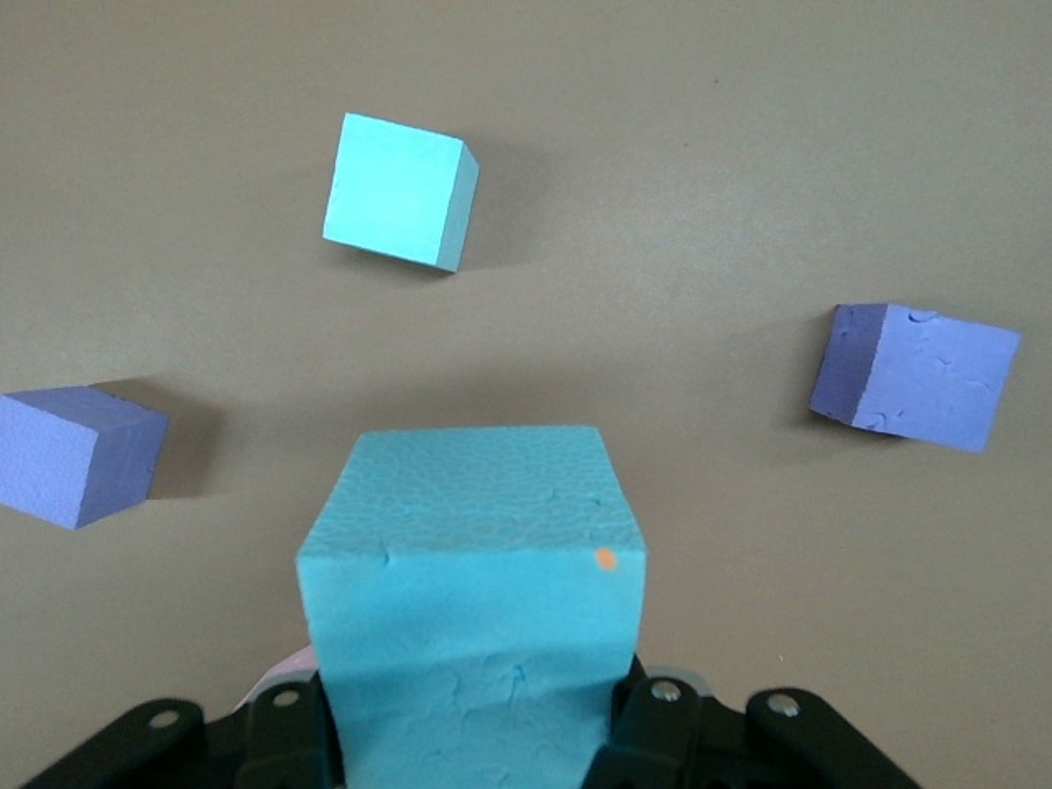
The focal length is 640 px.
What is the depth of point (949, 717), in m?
0.377
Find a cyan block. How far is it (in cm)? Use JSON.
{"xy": [472, 558], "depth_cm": 10.6}
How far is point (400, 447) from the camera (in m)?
0.149
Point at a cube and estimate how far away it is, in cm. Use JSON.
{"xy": [911, 373], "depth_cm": 29.8}
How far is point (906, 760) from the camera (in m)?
0.382
